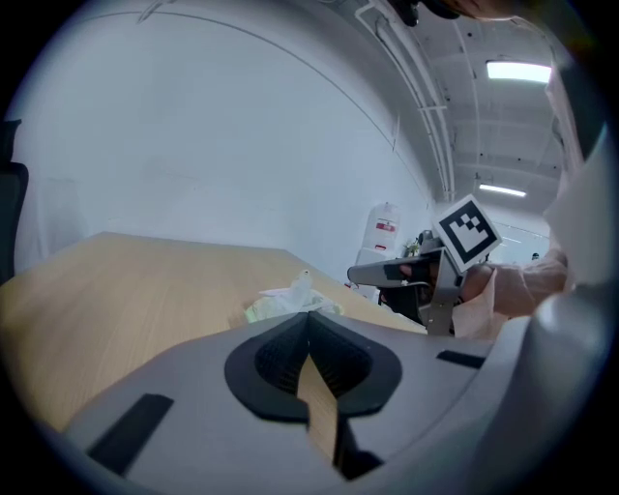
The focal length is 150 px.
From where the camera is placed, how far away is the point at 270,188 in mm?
767

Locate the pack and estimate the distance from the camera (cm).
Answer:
[290, 303], 22.3 cm

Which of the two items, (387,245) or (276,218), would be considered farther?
(387,245)

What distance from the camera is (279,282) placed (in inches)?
17.23

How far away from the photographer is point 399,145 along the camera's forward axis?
5.057 feet

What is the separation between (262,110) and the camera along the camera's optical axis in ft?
2.010

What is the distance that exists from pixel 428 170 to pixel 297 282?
401.1cm

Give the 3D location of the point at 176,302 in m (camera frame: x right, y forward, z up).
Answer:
(-0.253, 0.213, -0.113)

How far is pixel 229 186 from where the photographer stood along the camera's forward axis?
641mm

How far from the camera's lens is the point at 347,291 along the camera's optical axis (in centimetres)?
49.5

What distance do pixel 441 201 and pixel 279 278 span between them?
5.088 metres

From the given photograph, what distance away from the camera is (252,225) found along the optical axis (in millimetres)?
761

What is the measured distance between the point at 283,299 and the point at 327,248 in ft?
3.045

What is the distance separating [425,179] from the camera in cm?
243.1

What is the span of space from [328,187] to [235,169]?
0.628m

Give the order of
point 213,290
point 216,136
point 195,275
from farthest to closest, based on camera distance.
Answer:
point 216,136 > point 195,275 > point 213,290

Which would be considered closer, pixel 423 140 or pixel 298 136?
pixel 298 136

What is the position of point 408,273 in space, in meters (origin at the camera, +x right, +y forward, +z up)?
(0.116, 0.148, -0.034)
